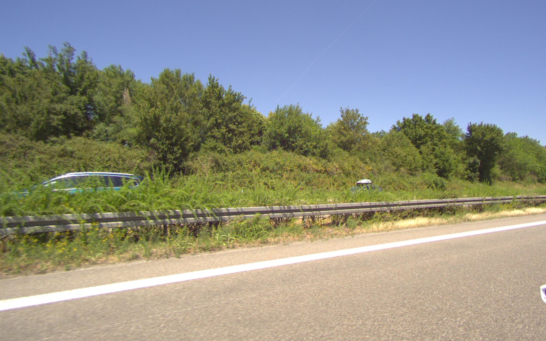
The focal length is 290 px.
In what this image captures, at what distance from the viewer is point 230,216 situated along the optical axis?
7.11 metres

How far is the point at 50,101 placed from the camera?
25.9 m

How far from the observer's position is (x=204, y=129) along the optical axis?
3503 centimetres

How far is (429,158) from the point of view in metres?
51.8

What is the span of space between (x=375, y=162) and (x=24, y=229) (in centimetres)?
4481

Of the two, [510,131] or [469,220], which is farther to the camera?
[510,131]

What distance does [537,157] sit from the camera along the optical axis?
254 feet

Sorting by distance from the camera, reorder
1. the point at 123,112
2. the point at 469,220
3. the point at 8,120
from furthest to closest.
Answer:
the point at 123,112 → the point at 8,120 → the point at 469,220

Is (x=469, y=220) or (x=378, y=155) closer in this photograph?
(x=469, y=220)

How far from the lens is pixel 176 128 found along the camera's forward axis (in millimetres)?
28769

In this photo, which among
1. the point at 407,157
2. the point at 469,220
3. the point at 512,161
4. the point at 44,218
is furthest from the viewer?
the point at 512,161

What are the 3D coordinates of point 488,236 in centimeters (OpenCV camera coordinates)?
(553, 164, 734)

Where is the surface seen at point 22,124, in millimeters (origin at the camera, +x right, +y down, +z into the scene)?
(-21832, -3869, 25245)

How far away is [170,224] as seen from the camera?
6704 mm

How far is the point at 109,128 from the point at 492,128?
65413mm

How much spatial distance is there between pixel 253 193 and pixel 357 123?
43.9 metres

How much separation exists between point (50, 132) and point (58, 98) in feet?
11.3

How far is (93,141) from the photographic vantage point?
26537 millimetres

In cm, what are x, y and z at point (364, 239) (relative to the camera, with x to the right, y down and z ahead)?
(218, 158, 685)

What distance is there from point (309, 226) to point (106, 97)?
92.3 feet

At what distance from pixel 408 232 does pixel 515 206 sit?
1111 cm

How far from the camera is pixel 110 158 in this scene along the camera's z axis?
25.7 metres

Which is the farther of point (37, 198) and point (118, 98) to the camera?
point (118, 98)
